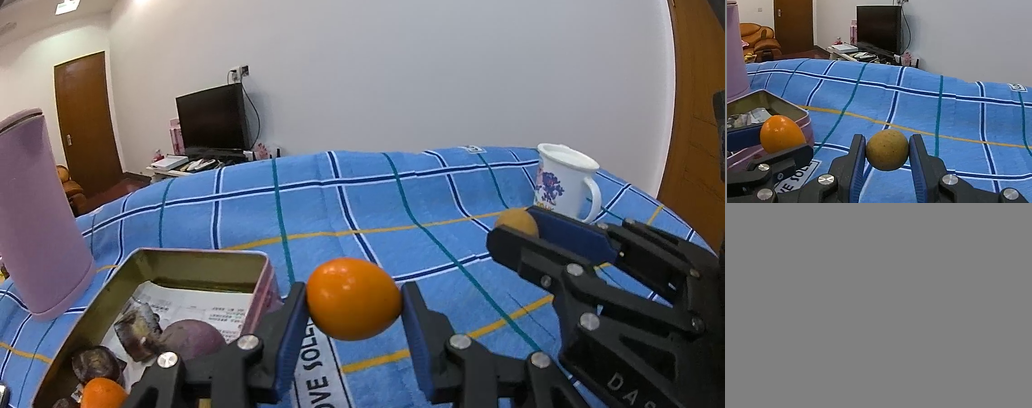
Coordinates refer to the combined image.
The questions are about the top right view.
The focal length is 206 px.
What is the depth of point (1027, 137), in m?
0.274
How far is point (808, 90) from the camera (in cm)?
38.3
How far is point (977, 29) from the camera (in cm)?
124.5
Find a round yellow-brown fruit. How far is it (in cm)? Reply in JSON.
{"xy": [887, 154], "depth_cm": 11.0}
